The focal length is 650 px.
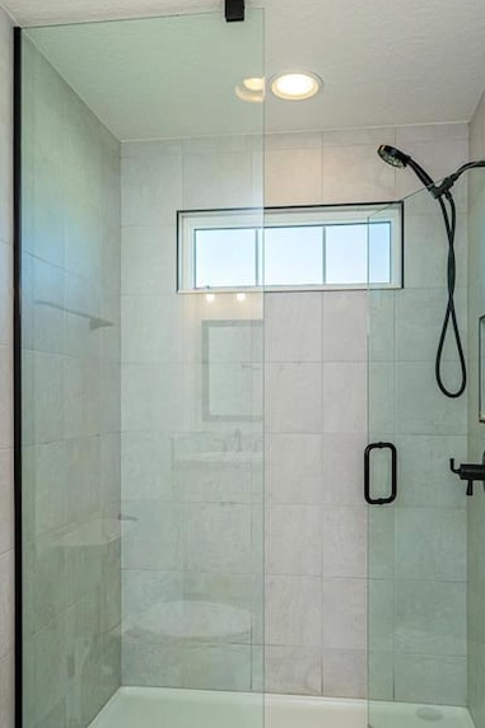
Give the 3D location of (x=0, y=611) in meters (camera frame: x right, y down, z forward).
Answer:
(-0.70, 0.72, 1.86)

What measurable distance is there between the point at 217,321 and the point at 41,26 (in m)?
1.04

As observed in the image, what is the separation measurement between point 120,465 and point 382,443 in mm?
1002

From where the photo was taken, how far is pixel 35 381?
6.67 ft

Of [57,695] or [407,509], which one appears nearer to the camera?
[57,695]

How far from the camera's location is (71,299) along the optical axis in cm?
212

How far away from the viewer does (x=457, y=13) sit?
1.91 m

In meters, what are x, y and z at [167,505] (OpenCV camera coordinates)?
(-0.24, 0.45, 2.04)

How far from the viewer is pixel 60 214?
2.11 meters

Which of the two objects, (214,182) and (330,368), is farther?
(330,368)

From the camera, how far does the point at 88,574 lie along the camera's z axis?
2.08 m

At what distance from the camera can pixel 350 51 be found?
2.13 meters

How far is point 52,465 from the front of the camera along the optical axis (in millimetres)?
2065

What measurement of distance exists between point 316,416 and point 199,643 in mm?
1075

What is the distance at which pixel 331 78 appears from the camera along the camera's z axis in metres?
2.31

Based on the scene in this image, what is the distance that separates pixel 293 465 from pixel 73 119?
1.53m

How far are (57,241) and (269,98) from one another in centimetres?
98

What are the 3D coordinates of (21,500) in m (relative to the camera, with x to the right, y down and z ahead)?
(-0.67, 0.42, 1.96)

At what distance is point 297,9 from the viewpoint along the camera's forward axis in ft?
6.30

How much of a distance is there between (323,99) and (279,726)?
2.41 m
